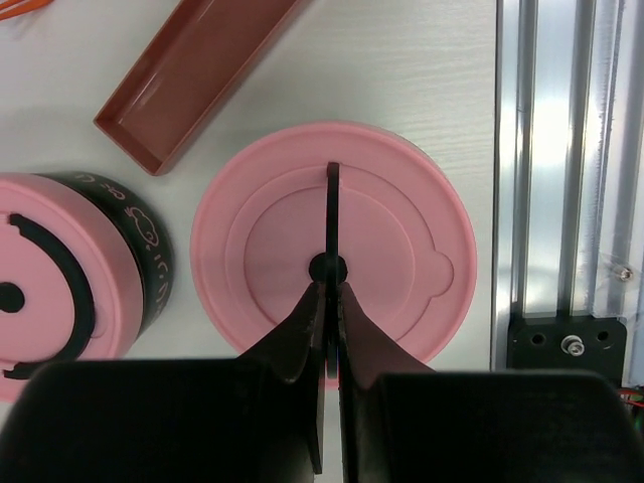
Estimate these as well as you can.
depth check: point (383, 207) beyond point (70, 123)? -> no
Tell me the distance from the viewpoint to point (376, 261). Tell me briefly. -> 16.9 cm or so.
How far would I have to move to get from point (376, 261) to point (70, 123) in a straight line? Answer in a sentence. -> It comes to 21.3 cm.
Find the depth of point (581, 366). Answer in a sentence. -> That's 25.4 cm.
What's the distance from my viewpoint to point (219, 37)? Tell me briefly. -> 22.3 cm.
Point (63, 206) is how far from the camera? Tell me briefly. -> Estimated at 18.2 cm.
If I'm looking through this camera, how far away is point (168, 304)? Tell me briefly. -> Estimated at 27.1 cm.
